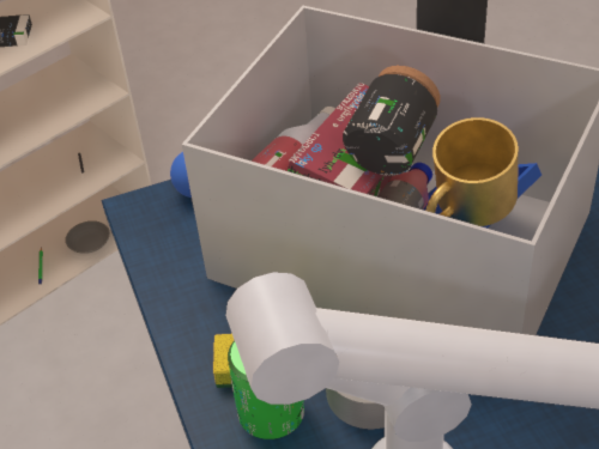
**Note to self: check how much farther the jar seen at (392, 120) is from the camera than the point at (399, 326).**
~1 foot.

**Depth of the point at (391, 181) from the viewer?**
~4 feet.

**What's the range from the camera to the mug seen at (475, 161)?**
~4 feet.

